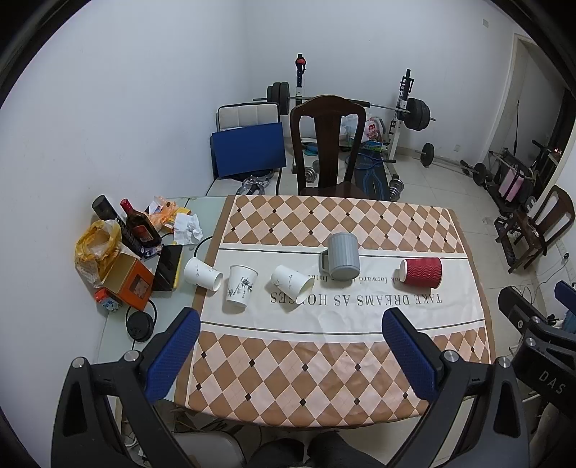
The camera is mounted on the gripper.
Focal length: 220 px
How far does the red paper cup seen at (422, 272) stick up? 3.2 inches
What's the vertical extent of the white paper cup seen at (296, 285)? 2.7 inches
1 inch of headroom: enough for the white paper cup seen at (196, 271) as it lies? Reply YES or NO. NO
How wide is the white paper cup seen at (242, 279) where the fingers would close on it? 2.4 inches
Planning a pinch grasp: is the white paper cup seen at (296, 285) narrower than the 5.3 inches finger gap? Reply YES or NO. YES
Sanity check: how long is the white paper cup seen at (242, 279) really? 3.6 inches
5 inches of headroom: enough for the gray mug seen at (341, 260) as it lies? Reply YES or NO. YES
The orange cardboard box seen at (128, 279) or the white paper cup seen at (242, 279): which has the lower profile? The white paper cup
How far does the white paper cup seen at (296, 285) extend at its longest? 4.2 inches
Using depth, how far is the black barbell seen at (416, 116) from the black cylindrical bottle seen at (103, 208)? 87.7 inches
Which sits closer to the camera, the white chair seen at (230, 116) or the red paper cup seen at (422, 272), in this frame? The red paper cup
